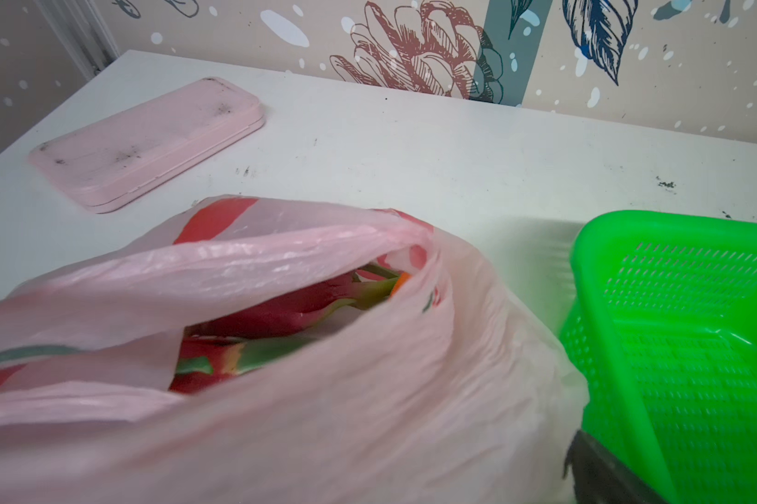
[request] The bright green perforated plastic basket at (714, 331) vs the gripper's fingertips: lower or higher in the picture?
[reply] higher
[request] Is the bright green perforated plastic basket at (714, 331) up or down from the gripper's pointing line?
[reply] down
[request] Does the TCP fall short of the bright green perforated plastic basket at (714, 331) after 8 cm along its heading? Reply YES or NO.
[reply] YES
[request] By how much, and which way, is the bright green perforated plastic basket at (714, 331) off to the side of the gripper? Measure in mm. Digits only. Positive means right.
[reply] 287
